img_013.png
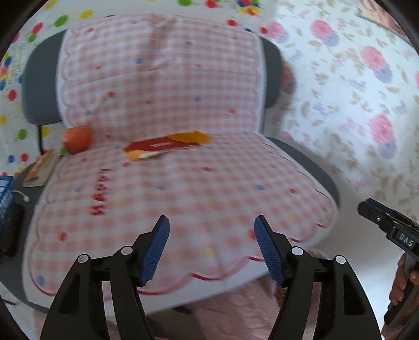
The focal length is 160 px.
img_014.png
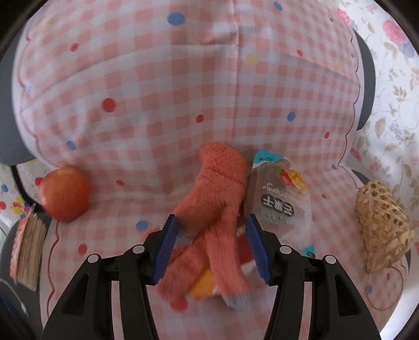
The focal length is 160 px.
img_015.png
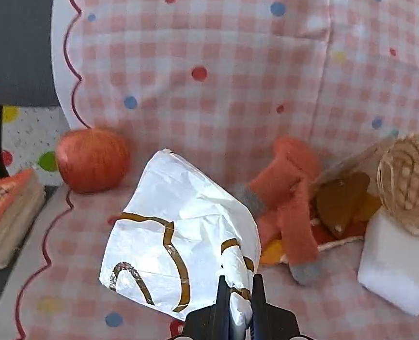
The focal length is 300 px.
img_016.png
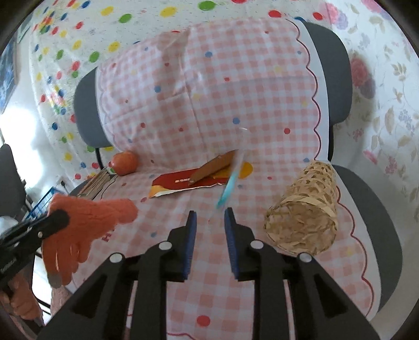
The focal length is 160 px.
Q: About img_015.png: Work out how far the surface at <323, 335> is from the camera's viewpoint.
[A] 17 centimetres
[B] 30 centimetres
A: A
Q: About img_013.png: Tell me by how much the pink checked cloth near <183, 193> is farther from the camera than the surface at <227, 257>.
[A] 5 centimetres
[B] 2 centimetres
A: A
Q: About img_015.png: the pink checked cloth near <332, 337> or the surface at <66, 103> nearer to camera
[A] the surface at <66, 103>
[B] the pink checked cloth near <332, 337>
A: B
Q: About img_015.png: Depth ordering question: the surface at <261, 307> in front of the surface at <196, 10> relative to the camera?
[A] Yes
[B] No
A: A
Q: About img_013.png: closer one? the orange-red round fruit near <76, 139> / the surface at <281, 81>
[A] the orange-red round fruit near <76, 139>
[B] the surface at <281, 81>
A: A
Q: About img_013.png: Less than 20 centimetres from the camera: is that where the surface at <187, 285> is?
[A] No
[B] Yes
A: B
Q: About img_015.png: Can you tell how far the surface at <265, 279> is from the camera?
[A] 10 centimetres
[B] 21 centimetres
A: B
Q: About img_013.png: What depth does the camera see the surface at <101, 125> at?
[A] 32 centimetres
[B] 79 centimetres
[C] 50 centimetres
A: A
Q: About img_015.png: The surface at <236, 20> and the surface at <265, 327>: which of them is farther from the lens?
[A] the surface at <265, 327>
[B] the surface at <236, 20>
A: B
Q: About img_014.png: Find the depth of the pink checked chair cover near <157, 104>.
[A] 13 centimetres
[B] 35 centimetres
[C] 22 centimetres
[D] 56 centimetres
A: A
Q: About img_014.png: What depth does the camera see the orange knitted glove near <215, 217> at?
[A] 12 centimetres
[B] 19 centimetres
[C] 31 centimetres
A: A
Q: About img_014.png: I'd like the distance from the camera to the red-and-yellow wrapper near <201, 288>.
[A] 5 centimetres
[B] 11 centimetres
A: B
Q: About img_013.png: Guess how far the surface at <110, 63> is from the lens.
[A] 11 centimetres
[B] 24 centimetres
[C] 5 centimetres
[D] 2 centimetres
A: B
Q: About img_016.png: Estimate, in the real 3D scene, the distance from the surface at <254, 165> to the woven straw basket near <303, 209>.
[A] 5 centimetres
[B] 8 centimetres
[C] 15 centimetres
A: C
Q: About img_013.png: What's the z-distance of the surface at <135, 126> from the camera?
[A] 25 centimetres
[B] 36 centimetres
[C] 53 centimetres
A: B
